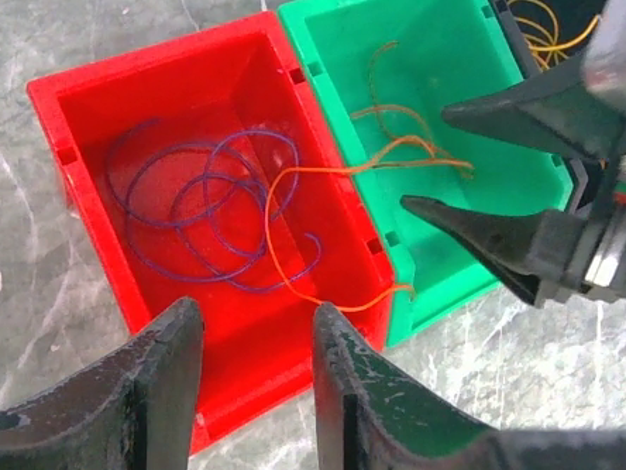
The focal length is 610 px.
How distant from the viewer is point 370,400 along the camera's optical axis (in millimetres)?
86

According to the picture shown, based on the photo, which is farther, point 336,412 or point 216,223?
point 216,223

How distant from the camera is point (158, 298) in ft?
1.061

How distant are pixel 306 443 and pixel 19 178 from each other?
213 millimetres

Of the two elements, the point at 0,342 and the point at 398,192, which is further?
the point at 398,192

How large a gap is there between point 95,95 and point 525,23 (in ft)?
1.014

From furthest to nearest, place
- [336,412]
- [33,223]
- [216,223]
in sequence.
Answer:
[216,223] → [33,223] → [336,412]

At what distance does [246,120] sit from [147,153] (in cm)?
5.9

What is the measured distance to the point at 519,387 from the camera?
398 millimetres

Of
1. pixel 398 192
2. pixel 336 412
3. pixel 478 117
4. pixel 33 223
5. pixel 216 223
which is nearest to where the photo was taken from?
pixel 336 412

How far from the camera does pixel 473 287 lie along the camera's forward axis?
35.3cm

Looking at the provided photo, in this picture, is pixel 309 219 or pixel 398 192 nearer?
pixel 309 219

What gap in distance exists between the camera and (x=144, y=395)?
8.7 centimetres

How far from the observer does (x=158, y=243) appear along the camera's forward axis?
32.8cm

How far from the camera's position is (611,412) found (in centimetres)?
42.0

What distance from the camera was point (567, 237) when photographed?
0.191m

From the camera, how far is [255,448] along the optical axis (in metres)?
0.332

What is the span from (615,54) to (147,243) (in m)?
0.244

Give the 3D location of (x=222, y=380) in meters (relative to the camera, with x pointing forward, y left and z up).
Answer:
(0.300, 0.046, -0.072)

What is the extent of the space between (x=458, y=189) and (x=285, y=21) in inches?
6.77

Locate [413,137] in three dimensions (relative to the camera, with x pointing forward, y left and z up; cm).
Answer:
(39.4, -6.4, 6.2)

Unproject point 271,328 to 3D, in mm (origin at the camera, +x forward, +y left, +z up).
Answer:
(340, 24, -52)

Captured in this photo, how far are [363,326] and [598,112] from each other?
0.145 metres
